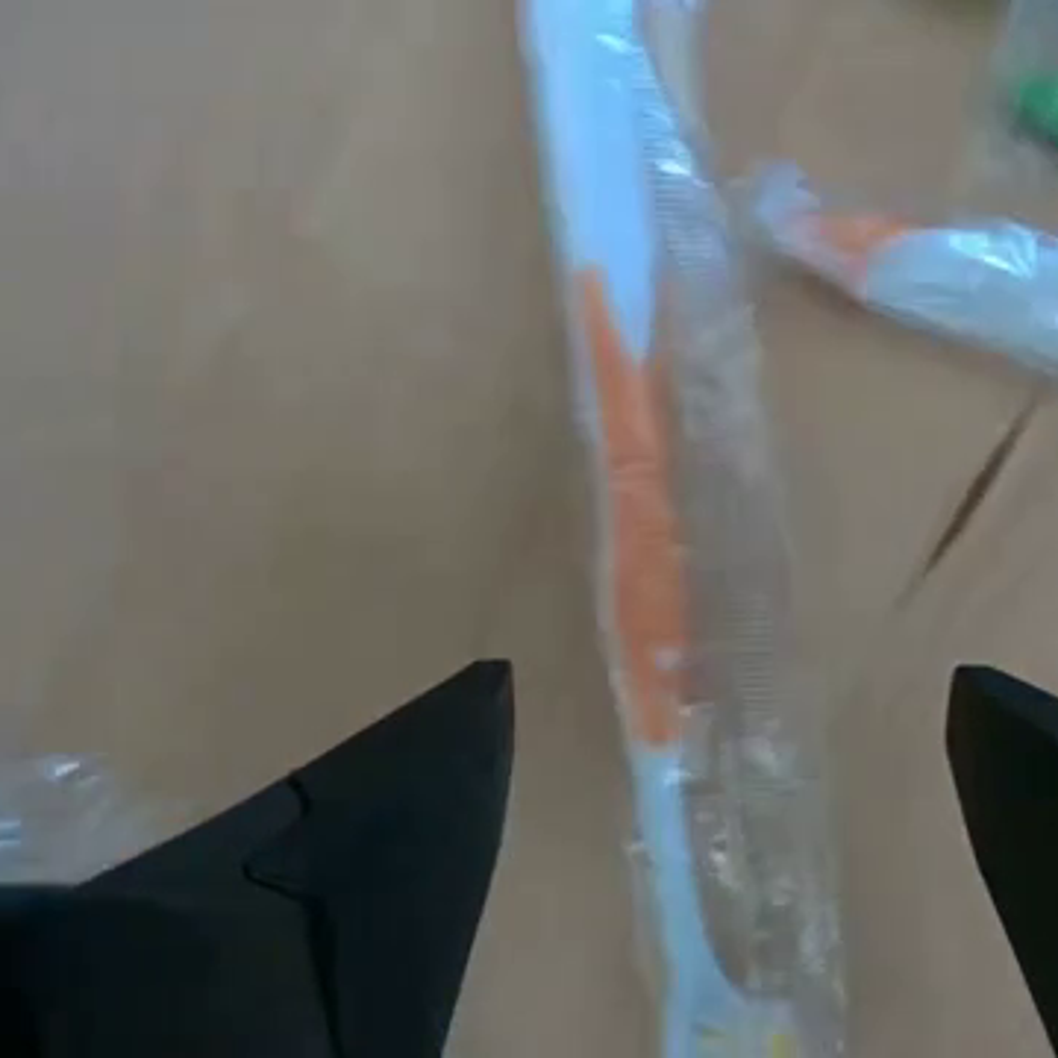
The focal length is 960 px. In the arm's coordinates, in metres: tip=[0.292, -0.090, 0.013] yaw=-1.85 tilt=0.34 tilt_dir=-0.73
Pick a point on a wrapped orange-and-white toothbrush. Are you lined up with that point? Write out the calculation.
Wrapped orange-and-white toothbrush: at (648, 504)
Spot straight below the gripper: (693, 673)
Offset right in the image ~ -0.007 m
Offset up in the image ~ 0.023 m
Image right, in the arm's axes = (cos(yaw), sin(yaw)) = (cos(-1.85), sin(-1.85)) = (-0.276, -0.961)
Image up, in the arm's axes = (-sin(yaw), cos(yaw)) = (0.961, -0.276)
Move = offset right * image right + offset up * image up = -0.007 * (-0.276, -0.961) + 0.023 * (0.961, -0.276) = (0.024, 0.000) m
Target = tip + move = (0.292, -0.090) + (0.024, 0.000) = (0.316, -0.090) m
Length of the move = sqrt(0.024**2 + 0.000**2) = 0.024 m
Lined up (within 0.02 m)? 0.024 >= 0.02, so no
